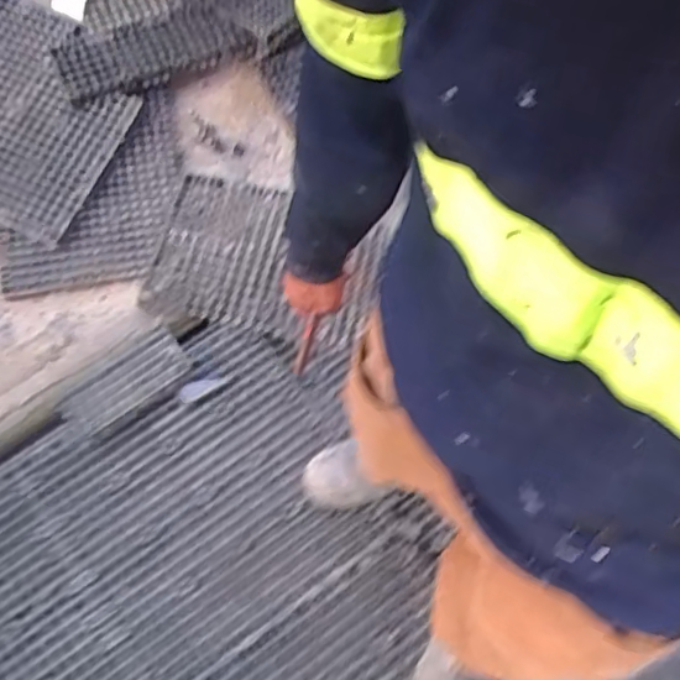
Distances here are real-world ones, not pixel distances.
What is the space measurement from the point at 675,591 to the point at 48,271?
1.256 meters

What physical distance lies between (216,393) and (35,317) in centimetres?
40.9

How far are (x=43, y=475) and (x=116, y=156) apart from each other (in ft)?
2.090

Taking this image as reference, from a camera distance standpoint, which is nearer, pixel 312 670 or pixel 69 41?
pixel 312 670

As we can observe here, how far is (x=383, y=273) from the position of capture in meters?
0.512

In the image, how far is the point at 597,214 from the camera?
25.4 centimetres

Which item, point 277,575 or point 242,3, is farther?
point 242,3

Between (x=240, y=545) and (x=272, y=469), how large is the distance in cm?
14.2

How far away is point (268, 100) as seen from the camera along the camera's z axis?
1.494m

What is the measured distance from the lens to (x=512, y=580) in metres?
0.598

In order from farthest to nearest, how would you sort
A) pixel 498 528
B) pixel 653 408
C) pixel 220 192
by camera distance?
pixel 220 192, pixel 498 528, pixel 653 408

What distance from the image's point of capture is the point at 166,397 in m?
1.289

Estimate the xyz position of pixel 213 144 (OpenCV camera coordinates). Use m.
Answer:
(-0.264, -0.408, 1.484)

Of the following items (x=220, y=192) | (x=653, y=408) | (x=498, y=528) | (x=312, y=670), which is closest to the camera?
(x=653, y=408)

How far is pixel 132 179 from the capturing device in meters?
1.444

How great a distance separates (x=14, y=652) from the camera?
1.168 m

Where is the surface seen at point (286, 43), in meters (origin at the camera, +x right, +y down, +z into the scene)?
(-0.112, -0.615, 1.483)

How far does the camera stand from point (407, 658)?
3.865 ft

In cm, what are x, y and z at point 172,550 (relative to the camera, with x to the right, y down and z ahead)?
(-28.8, 36.2, 122.7)

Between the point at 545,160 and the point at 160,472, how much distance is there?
3.669ft

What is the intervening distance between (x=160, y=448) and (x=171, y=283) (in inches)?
11.82

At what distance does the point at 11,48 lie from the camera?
144.3 centimetres

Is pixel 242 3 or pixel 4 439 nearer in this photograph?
pixel 4 439
